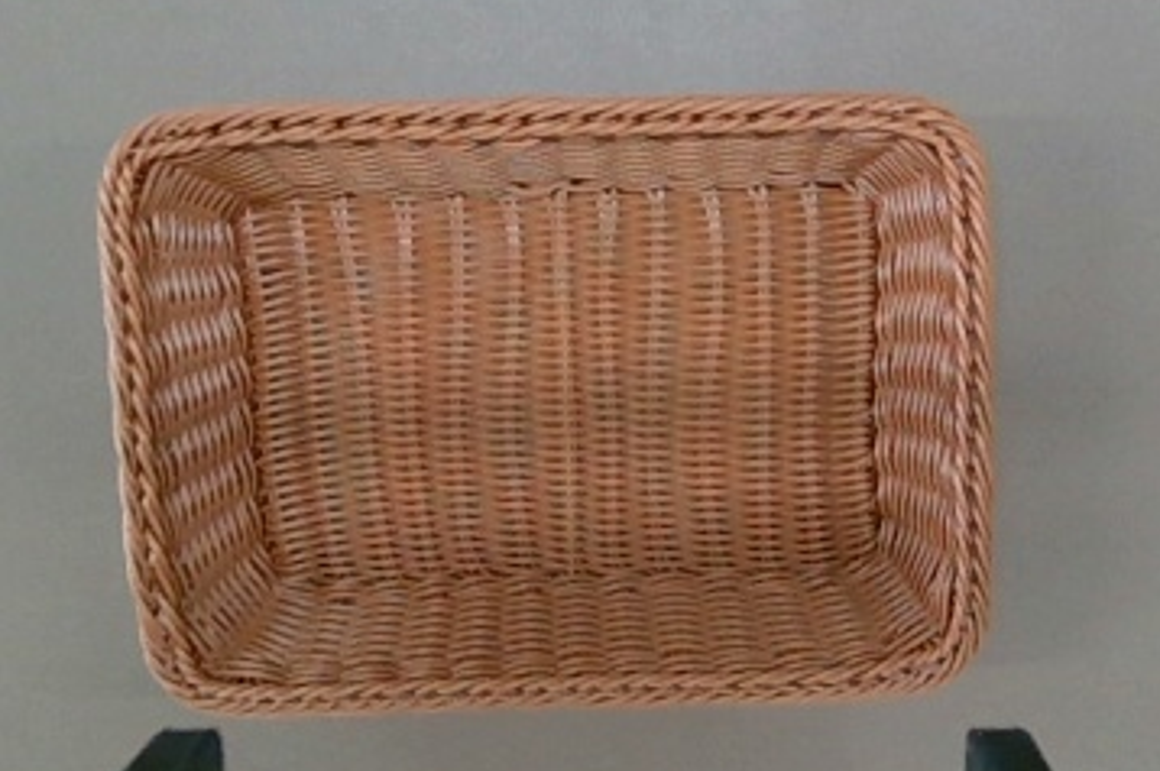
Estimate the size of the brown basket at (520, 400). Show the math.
Actual size ~ 33.7 cm
Edges: (119, 414), (987, 393)
Size in pixels = sqrt((987 - 119)**2 + (414 - 393)**2) = 868 px
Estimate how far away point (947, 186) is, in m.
0.49
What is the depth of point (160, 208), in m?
0.49
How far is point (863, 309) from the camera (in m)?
0.55
